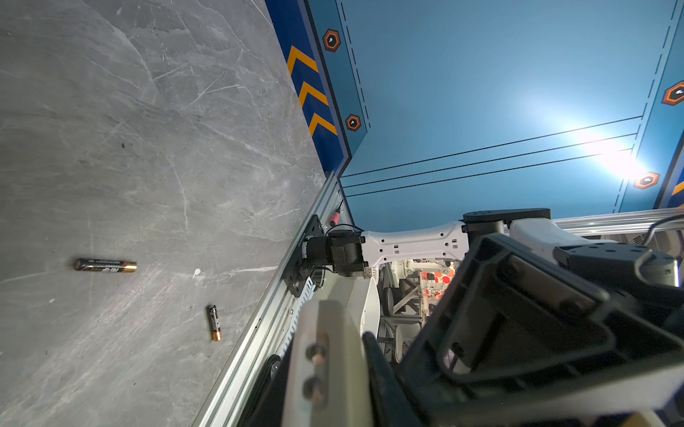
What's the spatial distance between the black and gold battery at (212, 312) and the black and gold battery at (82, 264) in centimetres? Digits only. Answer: 14.9
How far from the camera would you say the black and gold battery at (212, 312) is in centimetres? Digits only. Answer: 31.7
